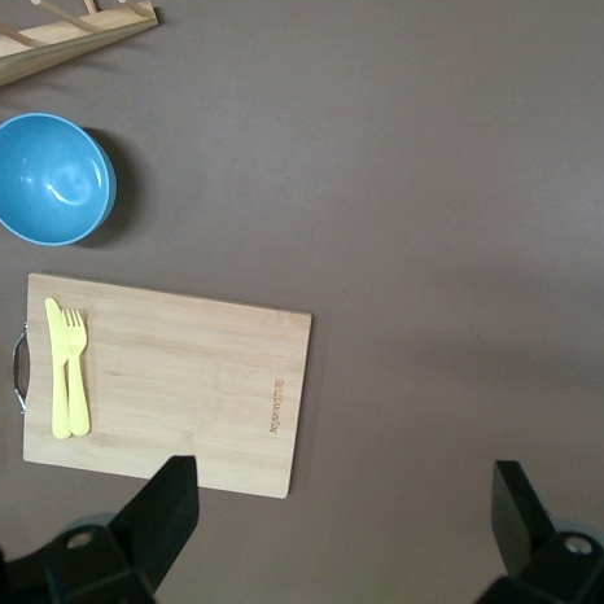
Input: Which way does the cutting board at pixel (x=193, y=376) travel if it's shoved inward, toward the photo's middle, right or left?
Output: right
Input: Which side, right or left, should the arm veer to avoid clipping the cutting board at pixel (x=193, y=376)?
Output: right
